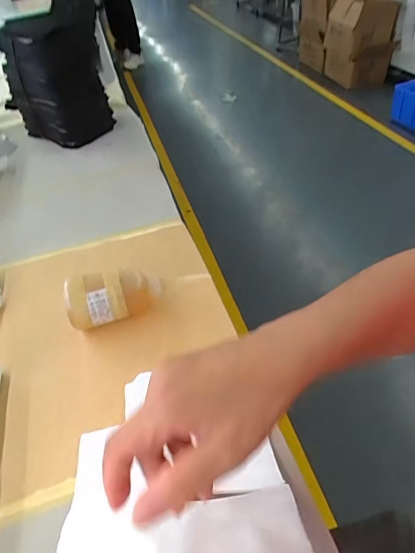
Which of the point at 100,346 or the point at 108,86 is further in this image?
the point at 108,86

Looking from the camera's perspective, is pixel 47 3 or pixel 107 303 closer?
pixel 107 303

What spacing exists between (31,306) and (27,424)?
17.5cm

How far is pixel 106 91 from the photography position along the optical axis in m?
0.935

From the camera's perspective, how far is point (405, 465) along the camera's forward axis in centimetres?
97.2

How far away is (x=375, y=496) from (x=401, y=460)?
10.6 centimetres

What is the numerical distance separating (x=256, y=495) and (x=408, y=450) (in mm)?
840

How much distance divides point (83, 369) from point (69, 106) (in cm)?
59.1

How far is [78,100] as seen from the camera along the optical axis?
837mm

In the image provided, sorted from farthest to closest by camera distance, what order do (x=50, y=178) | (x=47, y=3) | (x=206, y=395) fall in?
(x=47, y=3) > (x=50, y=178) > (x=206, y=395)

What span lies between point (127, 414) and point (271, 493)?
167 mm

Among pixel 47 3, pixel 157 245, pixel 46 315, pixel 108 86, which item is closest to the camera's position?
pixel 46 315

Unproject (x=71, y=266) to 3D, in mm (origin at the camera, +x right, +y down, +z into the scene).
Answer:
(-195, -14, 584)

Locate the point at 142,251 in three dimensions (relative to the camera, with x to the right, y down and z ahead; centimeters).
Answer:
(-9.5, -3.6, 59.4)

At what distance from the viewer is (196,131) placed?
2328mm

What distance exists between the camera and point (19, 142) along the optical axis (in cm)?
92.5

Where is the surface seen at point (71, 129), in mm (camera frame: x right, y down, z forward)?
(-283, -306, 845)

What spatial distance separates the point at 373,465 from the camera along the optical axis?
97.8 cm

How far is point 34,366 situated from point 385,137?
2.141m

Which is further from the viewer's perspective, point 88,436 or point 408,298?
point 88,436

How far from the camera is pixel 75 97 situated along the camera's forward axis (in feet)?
2.728

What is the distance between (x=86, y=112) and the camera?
86.0 cm

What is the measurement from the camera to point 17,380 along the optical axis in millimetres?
466
